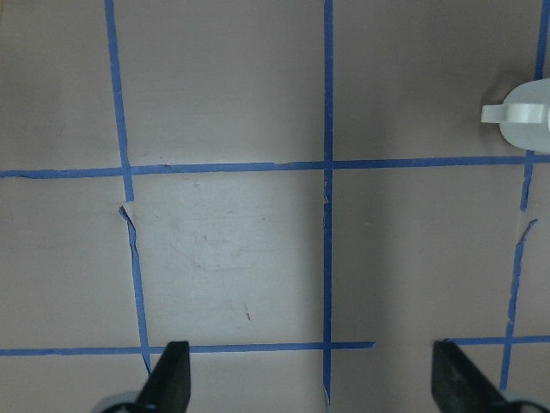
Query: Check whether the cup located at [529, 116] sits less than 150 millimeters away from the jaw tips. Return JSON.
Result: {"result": false}
